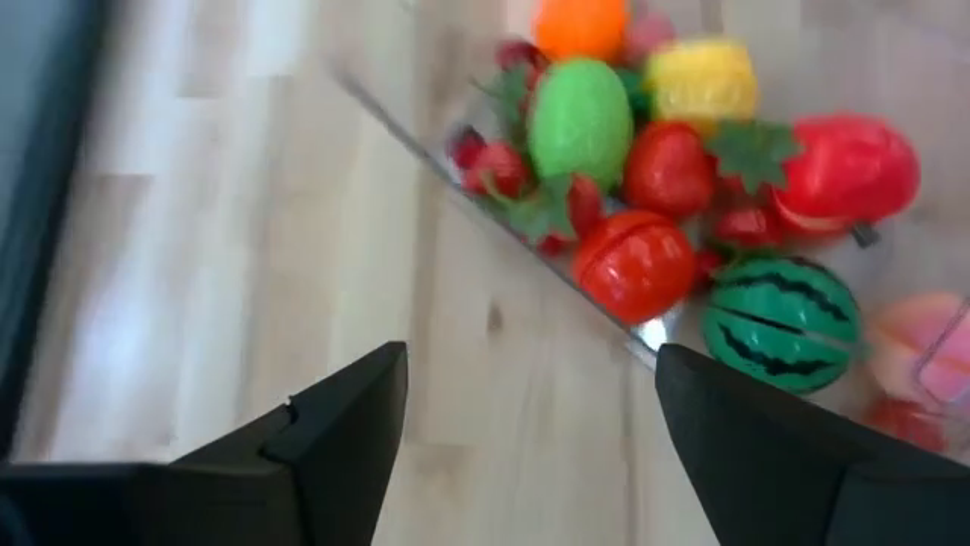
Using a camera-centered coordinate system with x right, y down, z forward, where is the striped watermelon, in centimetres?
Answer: 12.3, 1.6, 20.5
